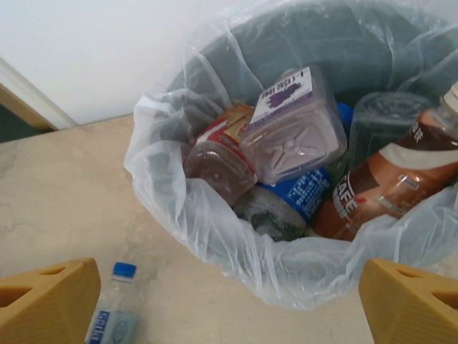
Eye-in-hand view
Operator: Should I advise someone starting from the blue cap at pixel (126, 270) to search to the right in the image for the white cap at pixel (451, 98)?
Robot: yes
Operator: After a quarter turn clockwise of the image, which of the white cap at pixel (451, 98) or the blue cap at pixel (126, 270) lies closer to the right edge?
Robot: the white cap
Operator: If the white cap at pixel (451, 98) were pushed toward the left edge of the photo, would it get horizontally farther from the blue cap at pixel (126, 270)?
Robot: no
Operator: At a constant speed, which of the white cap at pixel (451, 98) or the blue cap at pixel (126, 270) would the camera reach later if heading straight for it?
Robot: the blue cap
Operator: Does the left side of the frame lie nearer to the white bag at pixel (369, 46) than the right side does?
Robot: no
